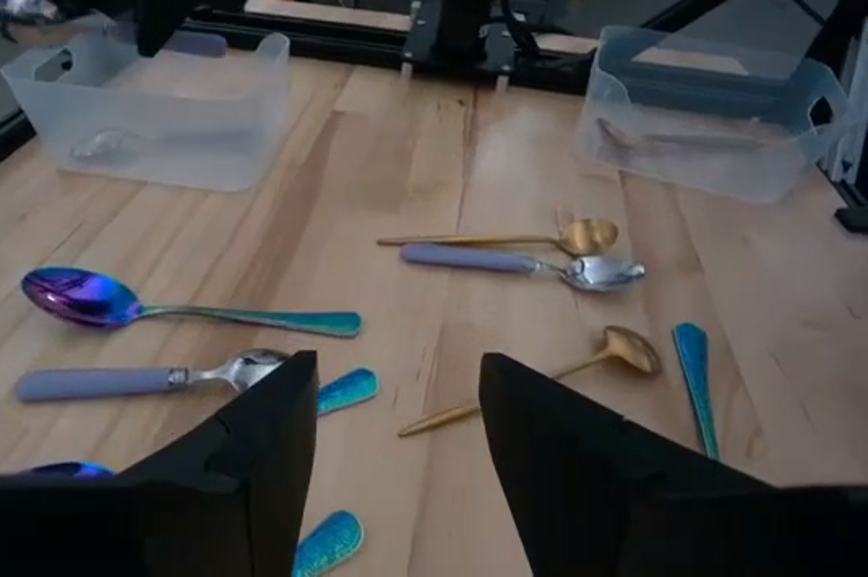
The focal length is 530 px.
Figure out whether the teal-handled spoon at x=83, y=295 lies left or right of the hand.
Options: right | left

left

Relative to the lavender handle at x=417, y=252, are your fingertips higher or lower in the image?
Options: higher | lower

lower

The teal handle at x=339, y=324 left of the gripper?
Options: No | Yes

Yes

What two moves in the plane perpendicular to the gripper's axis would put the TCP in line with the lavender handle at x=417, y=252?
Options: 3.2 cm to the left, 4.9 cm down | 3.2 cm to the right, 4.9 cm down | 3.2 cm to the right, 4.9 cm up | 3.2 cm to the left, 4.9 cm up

3.2 cm to the right, 4.9 cm down

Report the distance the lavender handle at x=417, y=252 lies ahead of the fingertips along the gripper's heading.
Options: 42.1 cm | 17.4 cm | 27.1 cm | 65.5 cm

27.1 cm

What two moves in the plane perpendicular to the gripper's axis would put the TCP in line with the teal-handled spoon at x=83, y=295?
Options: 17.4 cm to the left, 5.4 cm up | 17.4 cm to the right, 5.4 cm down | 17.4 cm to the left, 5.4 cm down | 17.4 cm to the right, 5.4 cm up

17.4 cm to the left, 5.4 cm down

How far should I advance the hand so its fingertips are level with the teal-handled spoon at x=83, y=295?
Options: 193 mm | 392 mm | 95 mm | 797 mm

193 mm

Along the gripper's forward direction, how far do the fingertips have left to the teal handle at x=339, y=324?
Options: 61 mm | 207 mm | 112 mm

207 mm

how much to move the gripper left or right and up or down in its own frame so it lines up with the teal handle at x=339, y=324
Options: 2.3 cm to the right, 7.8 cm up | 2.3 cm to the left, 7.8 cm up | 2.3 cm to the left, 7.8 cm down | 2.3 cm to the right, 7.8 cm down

2.3 cm to the left, 7.8 cm down

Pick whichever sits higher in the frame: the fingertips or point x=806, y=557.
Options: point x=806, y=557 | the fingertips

the fingertips

